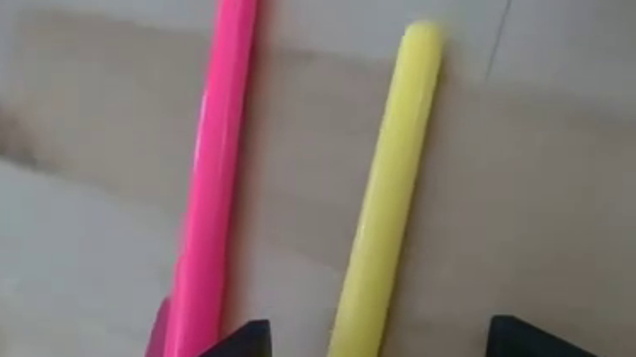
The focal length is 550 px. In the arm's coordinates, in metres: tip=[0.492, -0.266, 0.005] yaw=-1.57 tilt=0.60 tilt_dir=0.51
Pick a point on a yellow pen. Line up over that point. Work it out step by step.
Yellow pen: at (363, 276)
Where the gripper would land: (378, 334)
Gap right in the image ≈ -0.003 m
Gap up in the image ≈ 0.011 m
Image right, in the arm's axes = (cos(yaw), sin(yaw)) = (cos(-1.57), sin(-1.57)) = (0.001, -1.000)
Image up, in the arm's axes = (-sin(yaw), cos(yaw)) = (1.000, 0.001)
Move = gap right × image right + gap up × image up = -0.003 × (0.001, -1.000) + 0.011 × (1.000, 0.001) = (0.011, 0.003) m
Target = tip + move = (0.492, -0.266) + (0.011, 0.003) = (0.503, -0.263) m
Length of the move = √(0.011² + 0.003²) = 0.011 m
Lined up before moving (within 0.02 m)? 0.011 < 0.02, so yes
